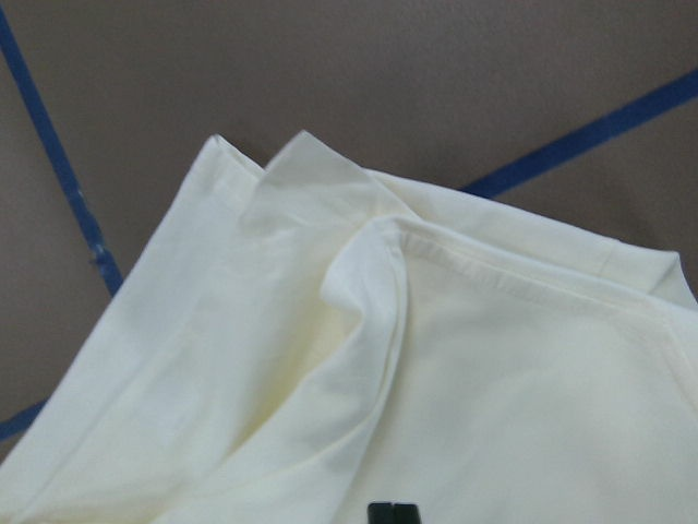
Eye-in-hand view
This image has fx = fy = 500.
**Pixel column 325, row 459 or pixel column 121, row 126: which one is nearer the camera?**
pixel column 325, row 459

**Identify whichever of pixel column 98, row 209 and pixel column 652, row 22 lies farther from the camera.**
pixel column 98, row 209

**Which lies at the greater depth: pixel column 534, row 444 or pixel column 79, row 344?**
pixel column 79, row 344

